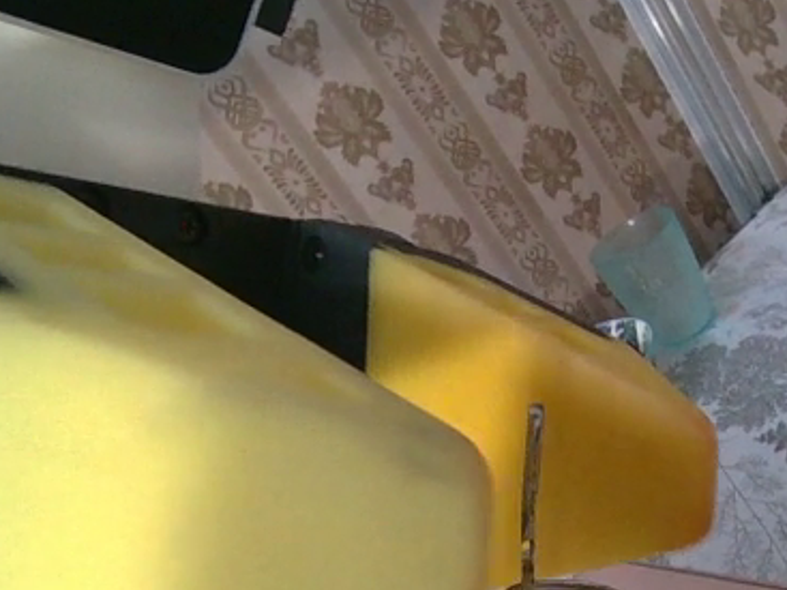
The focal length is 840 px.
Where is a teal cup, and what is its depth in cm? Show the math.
Position in the image: (644, 258)
Endpoints: (625, 224), (690, 338)
Size in pixels = √((690 - 625)² + (338 - 224)²) = 131 px
Physical size ≈ 10.8 cm
Depth = focal length × physical size / size in pixels = 840 × 10.8 / 131 = 69.3 cm
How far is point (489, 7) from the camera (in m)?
0.761
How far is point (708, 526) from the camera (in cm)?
10.3
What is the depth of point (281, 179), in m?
0.689
